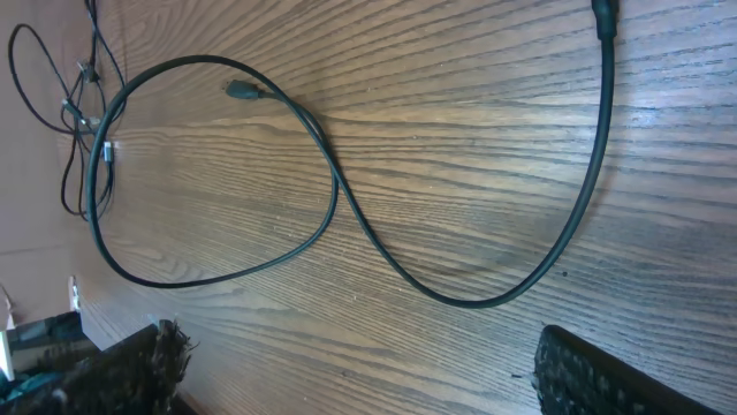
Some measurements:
the plug near <242, 90> along-axis offset from the jaw tips: 25.5 centimetres
Image vertical correction to aim the gripper at the plug near <242, 90>: up
the plug near <242, 90> horizontal side vs hand: left
